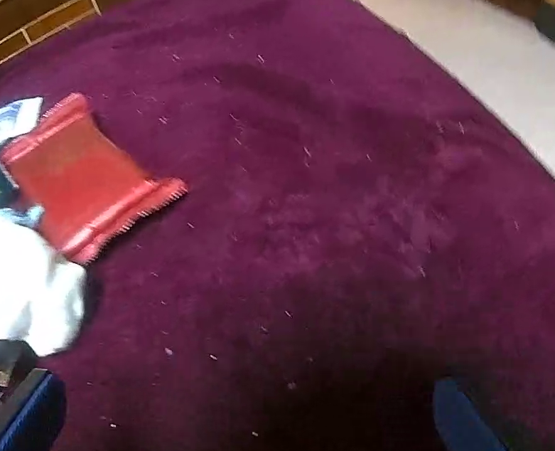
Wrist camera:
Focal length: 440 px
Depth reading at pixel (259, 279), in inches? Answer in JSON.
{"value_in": 7.1}

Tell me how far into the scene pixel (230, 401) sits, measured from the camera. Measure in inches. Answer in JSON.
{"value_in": 5.7}

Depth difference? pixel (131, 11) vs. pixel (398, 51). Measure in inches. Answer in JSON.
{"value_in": 8.8}

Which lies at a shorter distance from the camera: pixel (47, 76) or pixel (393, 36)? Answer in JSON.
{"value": "pixel (393, 36)"}

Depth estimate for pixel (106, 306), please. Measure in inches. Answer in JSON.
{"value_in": 7.4}

